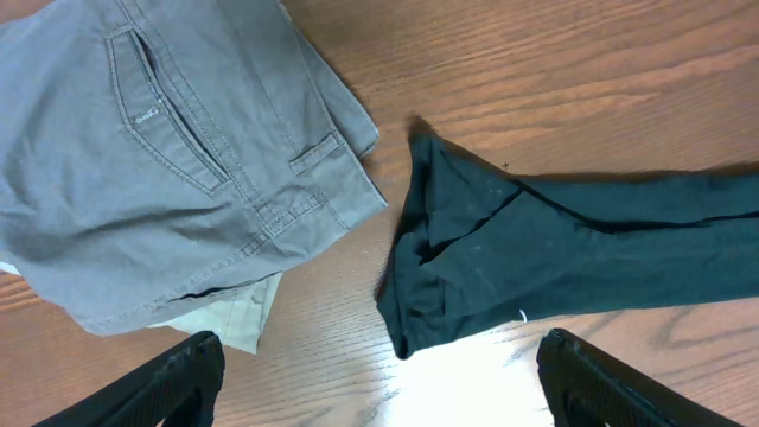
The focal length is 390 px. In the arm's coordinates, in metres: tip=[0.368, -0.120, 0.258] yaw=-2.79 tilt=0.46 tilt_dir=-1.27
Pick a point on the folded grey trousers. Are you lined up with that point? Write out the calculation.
Folded grey trousers: at (166, 154)
Spot straight below the gripper: (373, 252)
Offset right in the image ≈ -0.139 m
Offset up in the image ≈ 0.073 m
Image right, in the arm's axes = (cos(yaw), sin(yaw)) = (cos(-2.79), sin(-2.79)) = (-0.939, -0.344)
Image up, in the arm's axes = (-sin(yaw), cos(yaw)) = (0.344, -0.939)
Move = offset right × image right + offset up × image up = -0.139 × (-0.939, -0.344) + 0.073 × (0.344, -0.939) = (0.156, -0.021) m
New position = tip + move = (0.368, -0.120) + (0.156, -0.021) = (0.524, -0.141) m
Distance to move = √(0.156² + (-0.021)²) = 0.157 m
Lined up (within 0.02 m)? 0.157 ≥ 0.02, so no
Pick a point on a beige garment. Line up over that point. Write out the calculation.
Beige garment: at (231, 320)
Spot straight below the gripper: (373, 252)
Offset right in the image ≈ -0.122 m
Offset up in the image ≈ -0.057 m
Image right, in the arm's axes = (cos(yaw), sin(yaw)) = (cos(-2.79), sin(-2.79)) = (-0.939, -0.344)
Image up, in the arm's axes = (-sin(yaw), cos(yaw)) = (0.344, -0.939)
Move = offset right × image right + offset up × image up = -0.122 × (-0.939, -0.344) + (-0.057) × (0.344, -0.939) = (0.095, 0.095) m
New position = tip + move = (0.368, -0.120) + (0.095, 0.095) = (0.463, -0.025) m
Distance to move = √(0.095² + 0.095²) = 0.134 m
Lined up to begin with (within 0.02 m)? 0.134 ≥ 0.02, so no
